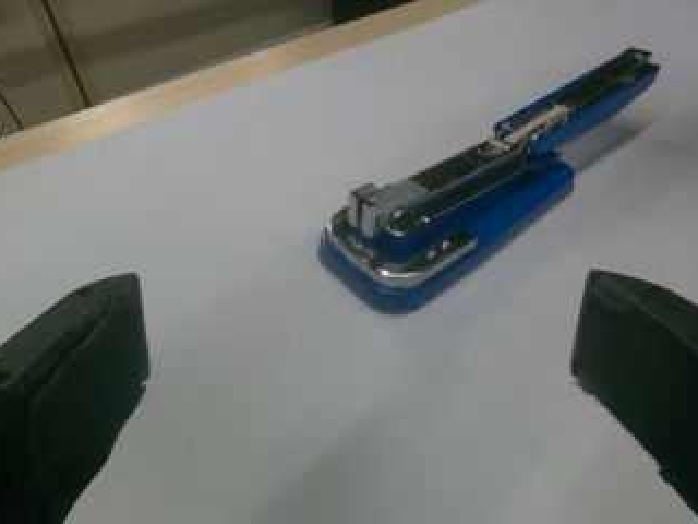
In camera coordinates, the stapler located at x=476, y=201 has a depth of 219 millimetres.
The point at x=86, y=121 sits 364 millimetres from the camera.
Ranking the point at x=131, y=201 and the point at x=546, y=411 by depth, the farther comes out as the point at x=131, y=201.
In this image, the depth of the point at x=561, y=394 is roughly 170 millimetres.
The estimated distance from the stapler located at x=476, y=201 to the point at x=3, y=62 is 1333 millimetres.
